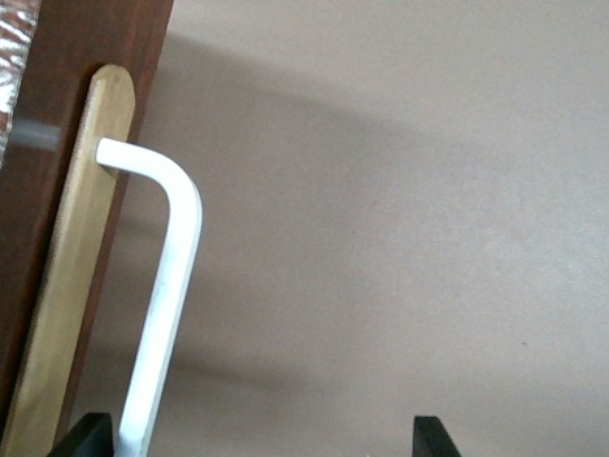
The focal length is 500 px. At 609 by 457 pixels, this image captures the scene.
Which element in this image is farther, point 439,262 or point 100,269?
point 439,262

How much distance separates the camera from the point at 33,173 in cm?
11.9

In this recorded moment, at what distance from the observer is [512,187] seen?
11.20 inches

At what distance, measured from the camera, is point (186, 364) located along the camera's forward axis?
0.927 feet

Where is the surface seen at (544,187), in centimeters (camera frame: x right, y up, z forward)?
(13.4, 2.3, 28.4)

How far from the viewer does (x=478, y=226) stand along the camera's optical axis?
0.28 meters

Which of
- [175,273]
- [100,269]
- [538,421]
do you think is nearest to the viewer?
[175,273]

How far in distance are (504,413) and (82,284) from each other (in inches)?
9.30

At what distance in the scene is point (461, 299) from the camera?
281 millimetres

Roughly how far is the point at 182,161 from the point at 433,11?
166 millimetres

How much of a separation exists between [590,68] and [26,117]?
29.1cm

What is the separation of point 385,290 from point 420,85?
0.12 m

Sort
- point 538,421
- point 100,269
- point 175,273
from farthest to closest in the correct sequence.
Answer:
point 538,421, point 100,269, point 175,273

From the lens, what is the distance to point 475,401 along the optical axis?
0.909 ft

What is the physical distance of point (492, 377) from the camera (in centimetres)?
27.8

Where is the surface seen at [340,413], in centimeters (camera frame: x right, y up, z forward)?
(2.0, -10.4, 27.9)

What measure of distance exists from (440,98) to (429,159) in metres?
0.04

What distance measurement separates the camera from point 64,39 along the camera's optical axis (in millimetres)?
121

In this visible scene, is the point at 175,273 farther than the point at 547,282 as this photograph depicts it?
No

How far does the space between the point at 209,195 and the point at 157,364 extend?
6.44 inches

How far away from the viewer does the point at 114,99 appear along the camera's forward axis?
0.472 ft

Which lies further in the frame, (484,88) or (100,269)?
(484,88)

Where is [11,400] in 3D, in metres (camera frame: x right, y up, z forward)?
(-0.076, -0.045, 0.127)
